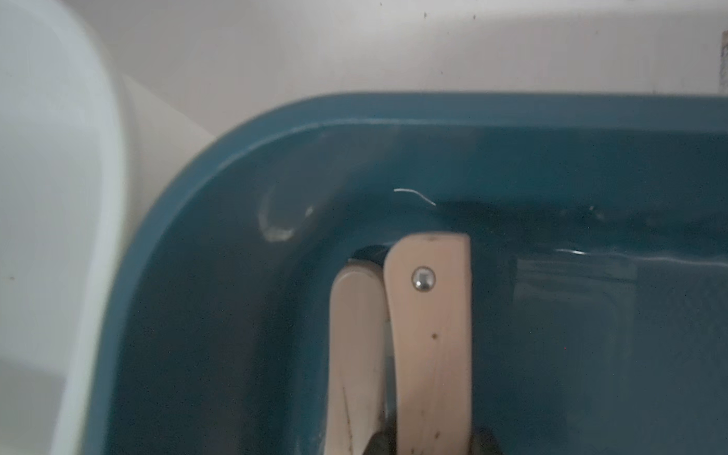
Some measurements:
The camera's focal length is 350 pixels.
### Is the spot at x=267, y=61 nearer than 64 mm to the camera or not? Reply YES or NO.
NO

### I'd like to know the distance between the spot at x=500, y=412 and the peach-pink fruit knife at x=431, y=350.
48 mm

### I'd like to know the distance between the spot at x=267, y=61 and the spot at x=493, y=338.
130 mm

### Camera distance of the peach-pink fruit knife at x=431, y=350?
83 mm

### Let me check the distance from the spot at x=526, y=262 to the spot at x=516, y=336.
23 mm

